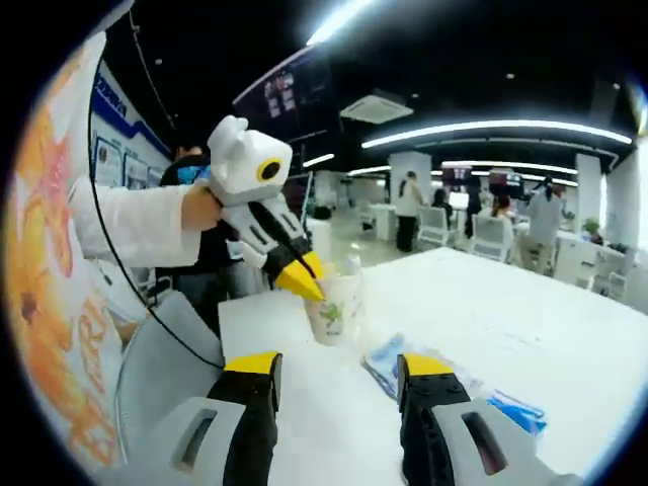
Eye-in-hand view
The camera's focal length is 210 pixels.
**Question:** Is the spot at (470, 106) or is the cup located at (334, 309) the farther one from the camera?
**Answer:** spot at (470, 106)

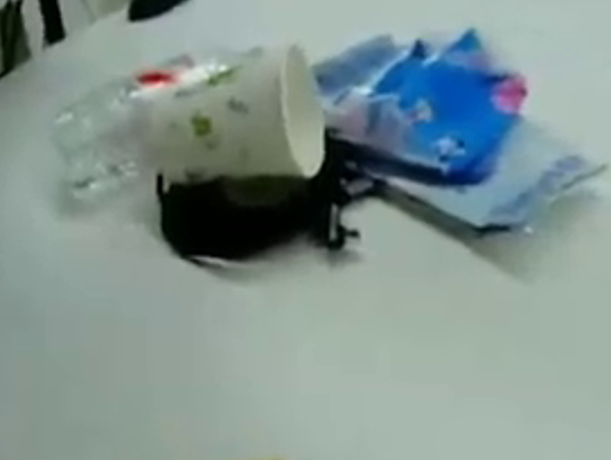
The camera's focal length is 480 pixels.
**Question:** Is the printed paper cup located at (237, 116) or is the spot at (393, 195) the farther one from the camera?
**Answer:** spot at (393, 195)

